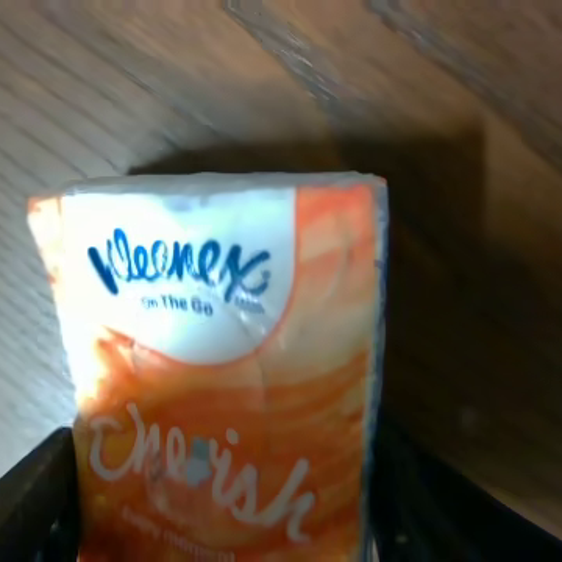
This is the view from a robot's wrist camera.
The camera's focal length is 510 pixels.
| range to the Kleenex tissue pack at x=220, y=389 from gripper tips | 0.032 meters. |
